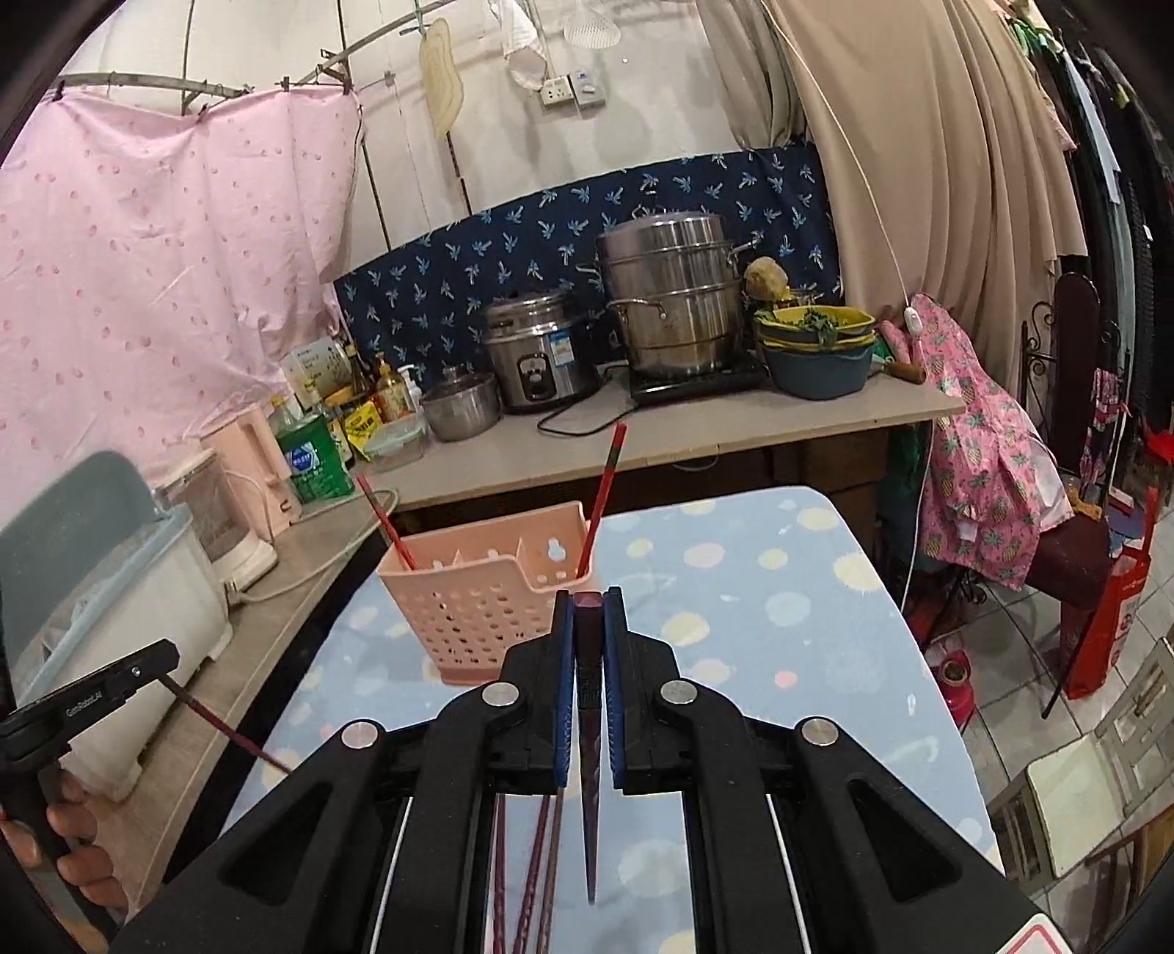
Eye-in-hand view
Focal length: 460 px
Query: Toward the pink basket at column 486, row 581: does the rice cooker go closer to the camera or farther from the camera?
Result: closer
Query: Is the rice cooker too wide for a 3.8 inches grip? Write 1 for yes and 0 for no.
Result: 1
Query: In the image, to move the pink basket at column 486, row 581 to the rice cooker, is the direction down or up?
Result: up
